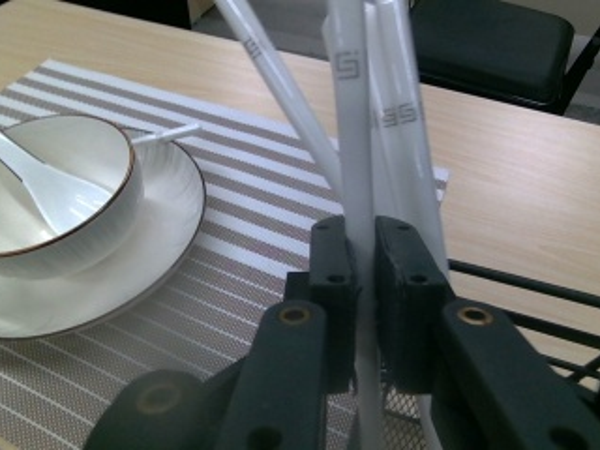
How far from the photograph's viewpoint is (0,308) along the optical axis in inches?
10.57

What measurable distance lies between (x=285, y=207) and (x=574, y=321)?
21.8 centimetres

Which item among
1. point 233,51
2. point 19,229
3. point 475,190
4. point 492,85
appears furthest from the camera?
point 492,85

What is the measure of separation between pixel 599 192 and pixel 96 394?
395 mm

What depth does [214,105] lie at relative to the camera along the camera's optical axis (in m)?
0.409

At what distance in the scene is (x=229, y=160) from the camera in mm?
361

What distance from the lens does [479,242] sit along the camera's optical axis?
29.6cm

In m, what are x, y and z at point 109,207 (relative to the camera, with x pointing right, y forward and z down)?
(-0.107, 0.236, -0.010)

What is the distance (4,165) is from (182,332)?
16.3 cm

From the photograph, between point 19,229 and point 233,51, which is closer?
point 19,229

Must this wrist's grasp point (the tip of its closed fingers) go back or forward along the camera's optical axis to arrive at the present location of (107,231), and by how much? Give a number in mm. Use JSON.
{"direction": "forward", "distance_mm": 133}

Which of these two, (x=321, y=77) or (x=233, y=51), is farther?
(x=233, y=51)

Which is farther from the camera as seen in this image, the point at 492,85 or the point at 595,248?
the point at 492,85

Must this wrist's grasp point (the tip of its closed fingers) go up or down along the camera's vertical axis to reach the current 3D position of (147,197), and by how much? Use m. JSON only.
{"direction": "up", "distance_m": 0.028}

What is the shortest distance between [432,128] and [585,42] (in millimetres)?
1238

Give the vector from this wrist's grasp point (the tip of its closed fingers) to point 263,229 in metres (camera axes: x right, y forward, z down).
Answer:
(-0.043, 0.201, -0.003)

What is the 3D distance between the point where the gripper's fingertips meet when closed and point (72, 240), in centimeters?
18.1

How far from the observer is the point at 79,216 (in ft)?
0.920

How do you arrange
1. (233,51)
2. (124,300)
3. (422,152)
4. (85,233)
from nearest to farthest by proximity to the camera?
1. (422,152)
2. (85,233)
3. (124,300)
4. (233,51)

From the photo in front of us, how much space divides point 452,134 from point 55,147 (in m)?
0.323

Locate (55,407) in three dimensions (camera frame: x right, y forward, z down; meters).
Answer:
(-0.141, 0.243, 0.106)

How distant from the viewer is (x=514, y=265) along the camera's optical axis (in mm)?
283

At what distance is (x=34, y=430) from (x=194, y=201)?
0.166m

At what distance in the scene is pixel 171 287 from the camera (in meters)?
0.287

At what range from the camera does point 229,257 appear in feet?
0.980

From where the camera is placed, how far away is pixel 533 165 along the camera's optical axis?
0.341m

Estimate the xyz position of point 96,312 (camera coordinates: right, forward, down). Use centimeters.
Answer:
(-12.7, 26.3, 5.5)
